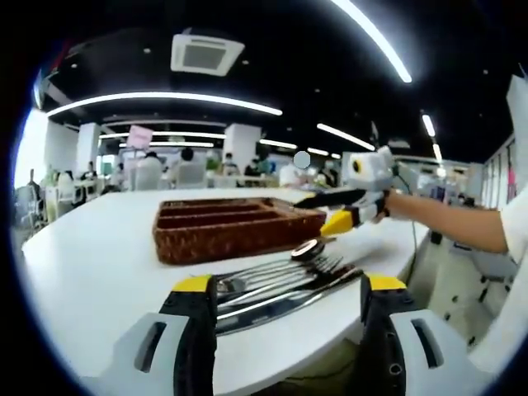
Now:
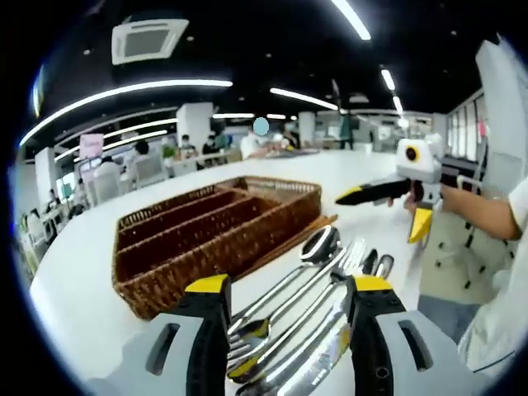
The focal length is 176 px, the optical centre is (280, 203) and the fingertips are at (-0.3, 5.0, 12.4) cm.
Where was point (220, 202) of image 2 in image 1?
[245, 209]
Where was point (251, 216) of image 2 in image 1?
[263, 218]
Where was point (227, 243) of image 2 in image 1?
[241, 230]
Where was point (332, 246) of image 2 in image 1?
[315, 252]
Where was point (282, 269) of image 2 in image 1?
[275, 258]
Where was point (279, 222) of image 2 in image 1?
[283, 228]
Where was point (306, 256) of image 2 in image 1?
[296, 254]
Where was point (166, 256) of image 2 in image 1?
[196, 224]
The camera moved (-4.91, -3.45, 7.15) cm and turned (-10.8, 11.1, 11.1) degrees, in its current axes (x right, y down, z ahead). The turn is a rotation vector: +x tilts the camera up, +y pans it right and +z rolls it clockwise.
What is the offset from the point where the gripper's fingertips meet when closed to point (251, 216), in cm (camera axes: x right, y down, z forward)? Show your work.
Same point in image 1: (263, 218)
Lens distortion: too large to triangulate
Depth ≈ 30.3 cm
Right of the camera ≈ -5.2 cm
Down from the camera ≈ 2.3 cm
Offset = (right, down, depth) − fingertips = (-5.2, 2.3, 30.3) − (-0.3, 5.0, 12.4) = (-4.9, -2.7, 17.9) cm
Would closing now pinch that exact spot? no
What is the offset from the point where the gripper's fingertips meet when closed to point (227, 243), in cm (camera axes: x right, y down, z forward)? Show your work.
Same point in image 1: (241, 230)
Lens distortion: small
With the camera's turn undone = (241, 230) rotated by (10.8, -11.1, -11.1) degrees = (207, 208)
Parallax in y = 208 − 243 = -35 px
Pixels from centre = 208 − 203 = 5 px
Depth = (focal length × move down − pixels from centre × move ahead) ÷ parallax = (176 × (-3.45) − 5 × 7.15) ÷ (-35) = (-607.2 − 35.75) ÷ (-35) = -642.95 ÷ (-35) = 18.4 cm
Right of the camera ≈ -5.9 cm
Down from the camera ≈ 4.5 cm
Offset = (right, down, depth) − fingertips = (-5.9, 4.5, 18.4) − (-0.3, 5.0, 12.4) = (-5.6, -0.5, 6.0) cm
Would closing now pinch that exact spot? no
